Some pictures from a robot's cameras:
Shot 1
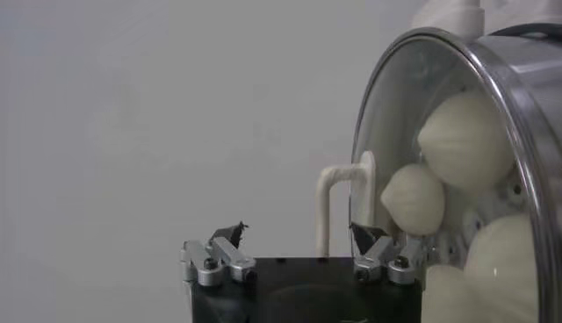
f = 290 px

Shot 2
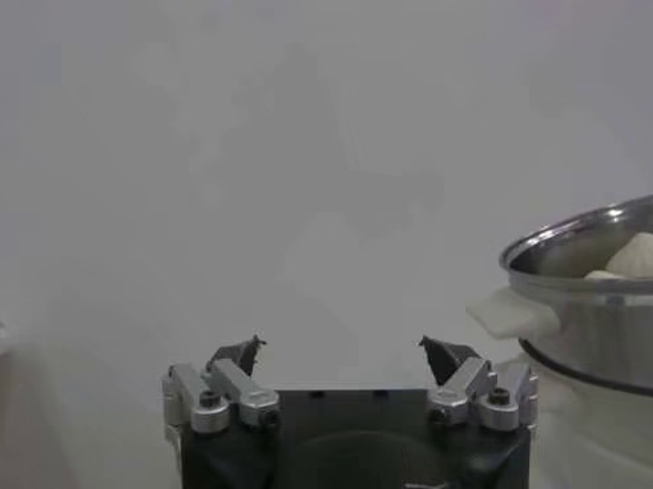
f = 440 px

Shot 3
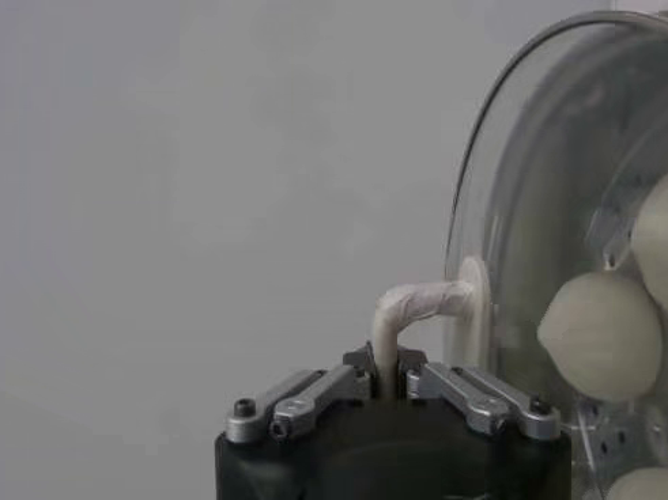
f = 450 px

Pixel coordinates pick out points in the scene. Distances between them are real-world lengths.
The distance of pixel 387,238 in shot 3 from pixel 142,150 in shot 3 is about 26.4 centimetres.
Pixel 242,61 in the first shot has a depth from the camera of 52.2 centimetres.
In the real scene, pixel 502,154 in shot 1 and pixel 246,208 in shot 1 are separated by 40.8 centimetres, point to point.
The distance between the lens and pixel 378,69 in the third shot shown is 46.5 centimetres.
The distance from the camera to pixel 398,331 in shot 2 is 65.7 centimetres.
